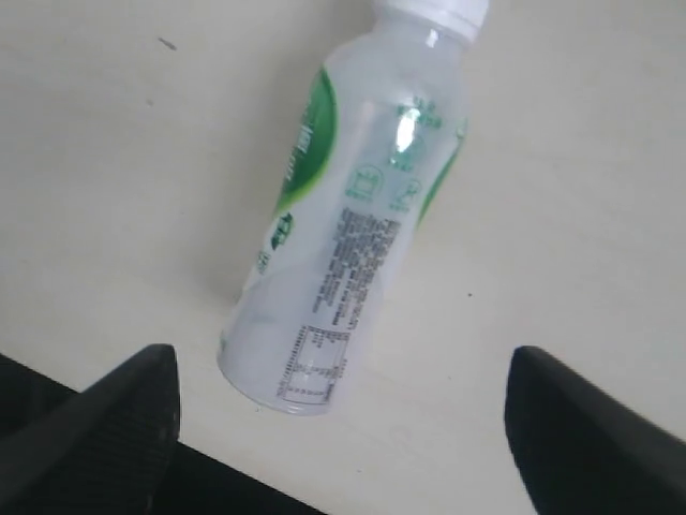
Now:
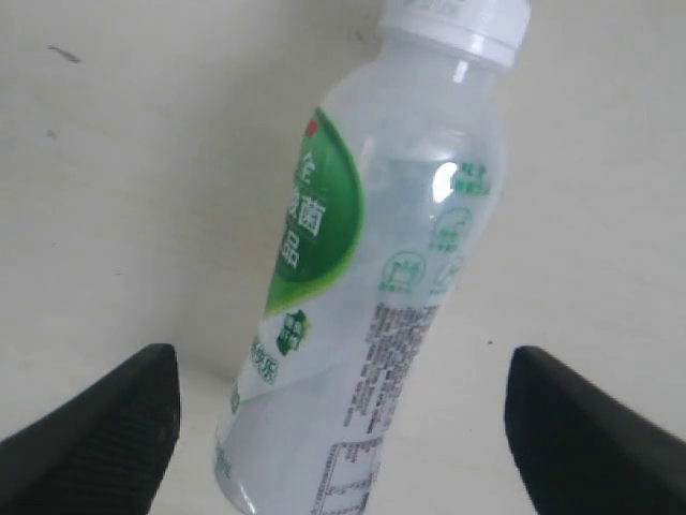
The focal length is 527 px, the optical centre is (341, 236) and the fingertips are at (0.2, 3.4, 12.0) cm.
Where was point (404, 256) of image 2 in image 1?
[366, 169]
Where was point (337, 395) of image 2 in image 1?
[307, 282]
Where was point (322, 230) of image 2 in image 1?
[309, 148]
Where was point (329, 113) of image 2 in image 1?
[327, 66]
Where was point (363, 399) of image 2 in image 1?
[330, 291]
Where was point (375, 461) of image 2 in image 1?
[340, 356]
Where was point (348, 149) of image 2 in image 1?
[332, 86]
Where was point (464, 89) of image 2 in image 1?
[434, 54]
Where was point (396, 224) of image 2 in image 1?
[360, 142]
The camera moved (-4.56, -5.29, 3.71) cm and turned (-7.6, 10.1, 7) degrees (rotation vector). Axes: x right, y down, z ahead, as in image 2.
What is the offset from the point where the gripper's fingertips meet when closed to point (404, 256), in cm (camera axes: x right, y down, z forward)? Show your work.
In image 1: (366, 169)
Lens distortion: small
Corrected for the turn = (366, 169) rotated by (7.6, -10.1, -7) degrees = (259, 99)
Shift in y = 99 − 256 = -157 px
Pixels from centre = 99 − 236 = -137 px
Depth = (focal length × move down − pixels from centre × move ahead) / shift = (527 × (-5.29) − (-137) × 3.71) / (-157) = (-2787.83 − (-508.27)) / (-157) = -2279.56 / (-157) = 14.5 cm
Right of the camera = (x − centre x) × depth / focal length = (404 − 341) × 14.5 / 527 = 1.7 cm
Down from the camera = (y − centre y) × depth / focal length = (256 − 236) × 14.5 / 527 = 0.6 cm
Offset = (right, down, depth) − fingertips = (1.7, 0.6, 14.5) − (0.2, 3.4, 12.0) = (1.5, -2.8, 2.5) cm
Would closing now pinch that exact spot? no
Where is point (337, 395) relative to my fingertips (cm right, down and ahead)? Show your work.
In image 1: (307, 282)
Lens distortion: small
Corrected for the turn = (307, 282) rotated by (7.6, -10.1, -7) degrees = (214, 222)
Shift in y = 222 − 395 = -173 px
Pixels from centre = 222 − 236 = -14 px
Depth = (focal length × move down − pixels from centre × move ahead) / shift = (527 × (-5.29) − (-14) × 3.71) / (-173) = (-2787.83 − (-51.94)) / (-173) = -2735.89 / (-173) = 15.8 cm
Right of the camera = (x − centre x) × depth / focal length = (337 − 341) × 15.8 / 527 = -0.1 cm
Down from the camera = (y − centre y) × depth / focal length = (395 − 236) × 15.8 / 527 = 4.8 cm
Offset = (right, down, depth) − fingertips = (-0.1, 4.8, 15.8) − (0.2, 3.4, 12.0) = (-0.3, 1.4, 3.8) cm
Would closing now pinch that exact spot? no
